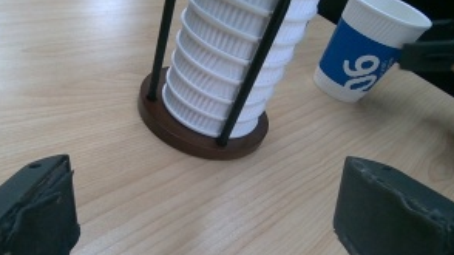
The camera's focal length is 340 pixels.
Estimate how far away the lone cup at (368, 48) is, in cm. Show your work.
Physical size ≈ 6.6 cm
Edge pixels: (339, 20), (388, 67)
Apparent size = √((388 − 339)² + (67 − 20)²) = 68 px
Depth = focal length × physical size / apparent size = 340 × 6.6 / 68 = 33.0 cm
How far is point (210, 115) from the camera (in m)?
0.23
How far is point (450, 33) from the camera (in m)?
0.33
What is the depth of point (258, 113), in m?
0.24
